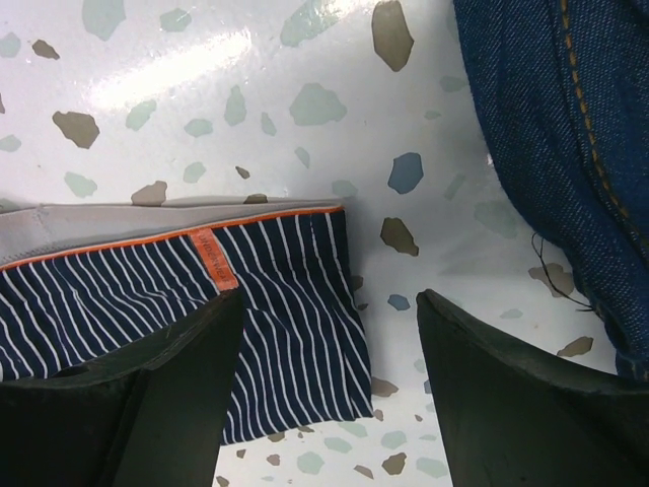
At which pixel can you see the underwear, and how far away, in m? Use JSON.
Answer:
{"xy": [284, 335], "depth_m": 0.184}

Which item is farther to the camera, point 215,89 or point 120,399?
point 215,89

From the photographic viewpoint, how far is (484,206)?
0.482ft

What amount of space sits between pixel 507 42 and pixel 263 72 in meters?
0.08

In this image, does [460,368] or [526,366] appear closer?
[526,366]

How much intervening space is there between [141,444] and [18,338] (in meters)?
0.17

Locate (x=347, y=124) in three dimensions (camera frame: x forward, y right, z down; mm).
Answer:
(142, 5, -45)

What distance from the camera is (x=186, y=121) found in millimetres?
151

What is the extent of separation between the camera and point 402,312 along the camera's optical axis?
0.572 feet

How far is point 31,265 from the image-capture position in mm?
180

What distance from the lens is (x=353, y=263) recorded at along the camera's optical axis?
0.549ft

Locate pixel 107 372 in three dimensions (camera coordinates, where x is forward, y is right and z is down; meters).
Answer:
(0.072, -0.041, 0.022)

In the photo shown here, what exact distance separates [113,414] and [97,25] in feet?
0.46

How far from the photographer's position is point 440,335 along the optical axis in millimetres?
117

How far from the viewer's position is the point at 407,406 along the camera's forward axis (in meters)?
0.20

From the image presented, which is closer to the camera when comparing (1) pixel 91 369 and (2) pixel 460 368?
(1) pixel 91 369

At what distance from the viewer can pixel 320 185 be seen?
15.4 centimetres
